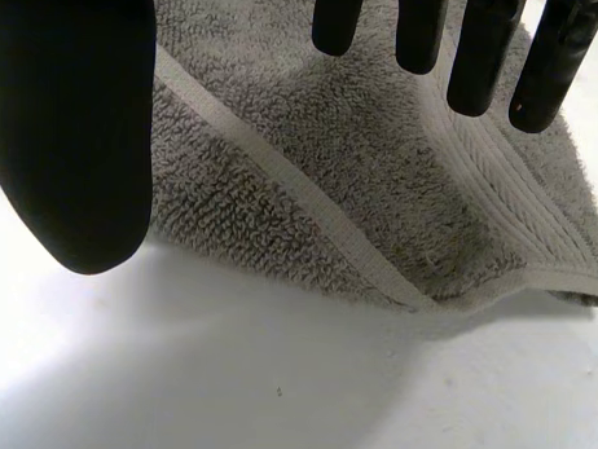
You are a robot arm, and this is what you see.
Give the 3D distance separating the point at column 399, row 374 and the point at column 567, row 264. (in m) 0.072
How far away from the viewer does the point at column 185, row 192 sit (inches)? 5.9
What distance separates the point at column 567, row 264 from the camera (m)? 0.167
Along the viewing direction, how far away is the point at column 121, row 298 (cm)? 13.4
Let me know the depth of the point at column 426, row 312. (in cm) 16.0
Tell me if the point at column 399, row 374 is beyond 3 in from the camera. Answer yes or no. Yes.
